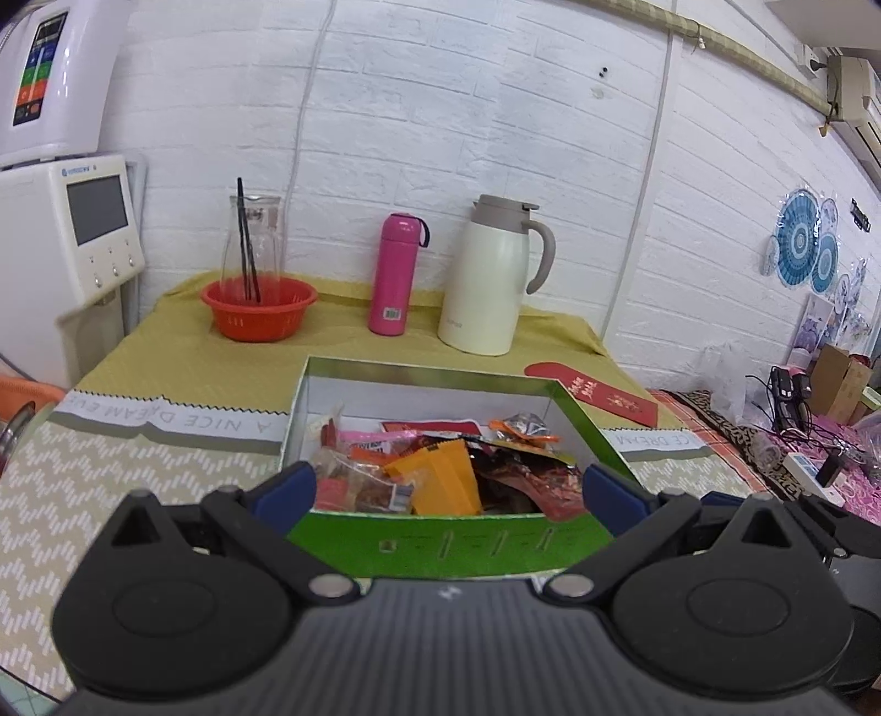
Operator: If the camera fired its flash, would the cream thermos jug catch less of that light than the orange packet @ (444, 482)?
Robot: yes
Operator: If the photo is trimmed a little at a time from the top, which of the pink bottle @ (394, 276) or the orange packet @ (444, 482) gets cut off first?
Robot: the pink bottle
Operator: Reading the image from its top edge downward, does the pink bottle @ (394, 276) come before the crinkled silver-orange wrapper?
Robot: yes
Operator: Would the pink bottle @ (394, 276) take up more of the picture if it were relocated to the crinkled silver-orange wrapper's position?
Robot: yes
